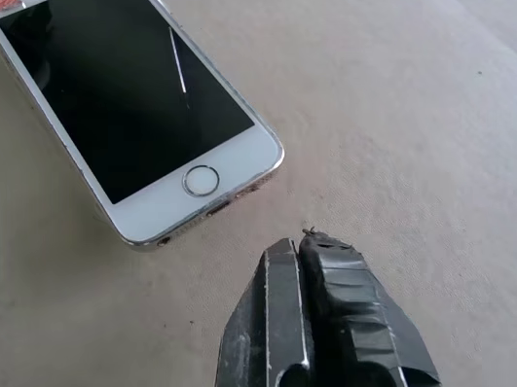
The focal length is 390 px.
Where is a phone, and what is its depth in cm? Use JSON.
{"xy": [203, 156], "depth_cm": 12.0}
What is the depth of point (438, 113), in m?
0.158
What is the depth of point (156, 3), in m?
0.143
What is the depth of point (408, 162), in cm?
14.5
